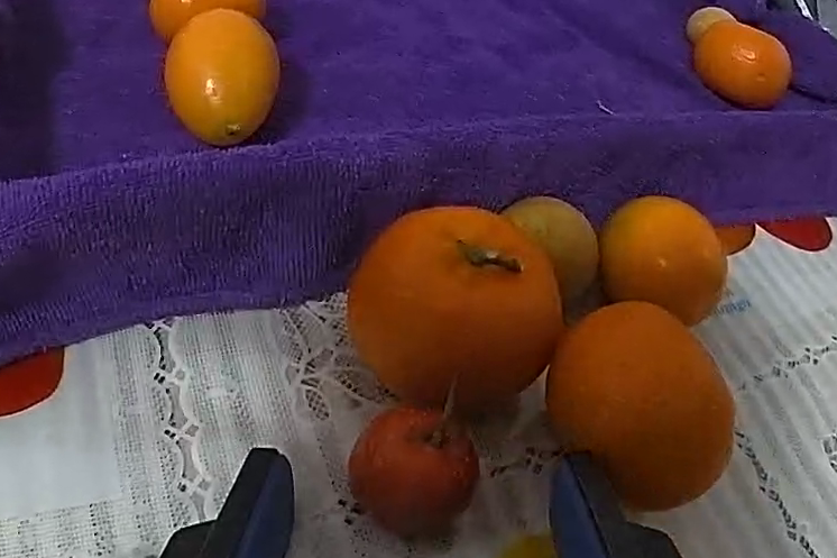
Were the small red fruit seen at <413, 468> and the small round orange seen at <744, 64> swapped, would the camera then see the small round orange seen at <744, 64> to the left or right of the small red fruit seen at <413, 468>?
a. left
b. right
a.
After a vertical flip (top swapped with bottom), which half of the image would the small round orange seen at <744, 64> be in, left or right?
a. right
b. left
a.
